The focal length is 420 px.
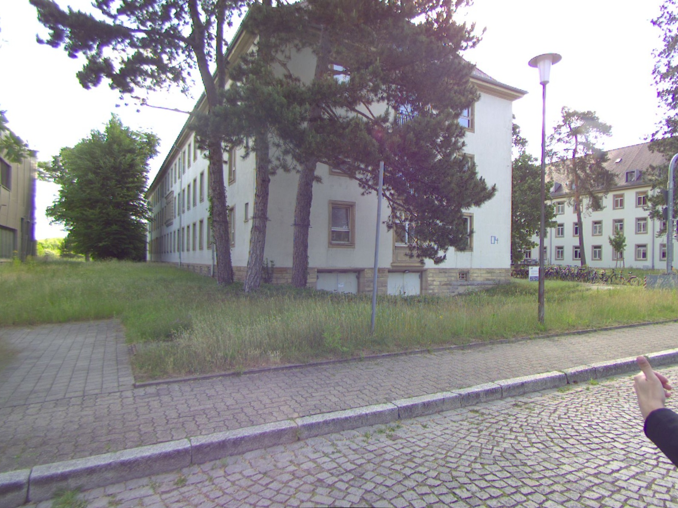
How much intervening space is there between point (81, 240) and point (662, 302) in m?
49.4

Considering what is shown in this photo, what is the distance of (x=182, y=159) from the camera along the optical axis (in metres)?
38.4

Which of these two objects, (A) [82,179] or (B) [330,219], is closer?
(B) [330,219]

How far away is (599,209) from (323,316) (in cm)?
6650

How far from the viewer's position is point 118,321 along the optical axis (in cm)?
873

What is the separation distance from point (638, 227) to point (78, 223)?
68674mm

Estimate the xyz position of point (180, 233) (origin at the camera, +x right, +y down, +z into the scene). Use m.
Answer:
(-14.90, -1.91, 39.70)

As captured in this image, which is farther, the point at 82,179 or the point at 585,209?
the point at 585,209

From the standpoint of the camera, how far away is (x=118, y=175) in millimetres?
48283

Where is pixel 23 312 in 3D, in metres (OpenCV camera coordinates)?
(-6.78, 1.21, 9.15)

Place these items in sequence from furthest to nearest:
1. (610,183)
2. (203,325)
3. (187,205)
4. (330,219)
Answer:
1. (610,183)
2. (187,205)
3. (330,219)
4. (203,325)

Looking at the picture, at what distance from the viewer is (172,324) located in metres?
6.95

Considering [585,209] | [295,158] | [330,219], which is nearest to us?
[295,158]

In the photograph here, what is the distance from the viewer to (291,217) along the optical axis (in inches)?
620

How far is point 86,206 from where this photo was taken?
137 ft

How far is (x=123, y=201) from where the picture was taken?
4875 centimetres

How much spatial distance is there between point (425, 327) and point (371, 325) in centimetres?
104

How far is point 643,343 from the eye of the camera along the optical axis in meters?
7.29

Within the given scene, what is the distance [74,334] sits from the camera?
24.9 ft

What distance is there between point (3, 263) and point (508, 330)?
27160mm

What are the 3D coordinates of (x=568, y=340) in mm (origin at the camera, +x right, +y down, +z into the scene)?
(4189, 1509, 7485)

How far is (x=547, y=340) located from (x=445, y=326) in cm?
182

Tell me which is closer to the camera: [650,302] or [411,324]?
[411,324]
